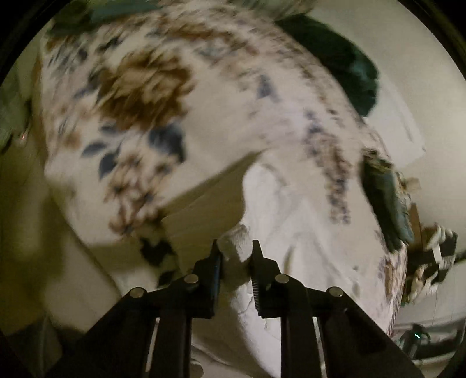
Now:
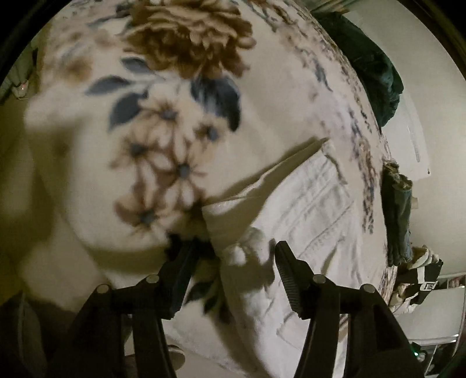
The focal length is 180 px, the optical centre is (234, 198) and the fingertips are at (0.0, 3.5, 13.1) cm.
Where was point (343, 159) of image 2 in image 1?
[287, 163]
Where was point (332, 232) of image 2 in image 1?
[282, 231]
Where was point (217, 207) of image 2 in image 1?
[170, 218]
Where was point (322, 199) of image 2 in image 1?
[266, 202]
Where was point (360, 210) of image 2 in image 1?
[321, 205]
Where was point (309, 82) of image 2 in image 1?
[246, 104]
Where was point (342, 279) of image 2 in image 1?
[314, 271]
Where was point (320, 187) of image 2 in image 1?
[262, 193]
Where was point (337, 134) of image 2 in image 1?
[281, 141]
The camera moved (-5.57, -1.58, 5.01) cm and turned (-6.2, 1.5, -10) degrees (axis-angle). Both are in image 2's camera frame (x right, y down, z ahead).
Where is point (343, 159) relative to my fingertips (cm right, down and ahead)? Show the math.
Match in image 1: (287, 163)
Lens distortion: too large to triangulate
Estimated depth ≈ 22.4 cm
Right of the camera ≈ 15.9 cm
Down from the camera ≈ -5.7 cm
From the fingertips = (right, down, depth) − fingertips = (15.9, -5.7, 22.4) − (0.0, 3.5, 13.1) = (15.9, -9.2, 9.3) cm
Is that point where the fingertips would close? no
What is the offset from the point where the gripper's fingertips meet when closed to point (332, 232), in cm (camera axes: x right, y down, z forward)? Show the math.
Match in image 1: (282, 231)
Lens distortion: too large to triangulate
Estimated depth ≈ 18.3 cm
Right of the camera ≈ 11.3 cm
Down from the camera ≈ 4.0 cm
From the fingertips = (right, down, depth) − fingertips = (11.3, 4.0, 18.3) − (0.0, 3.5, 13.1) = (11.3, 0.5, 5.2) cm
Is that point where the fingertips would close? no
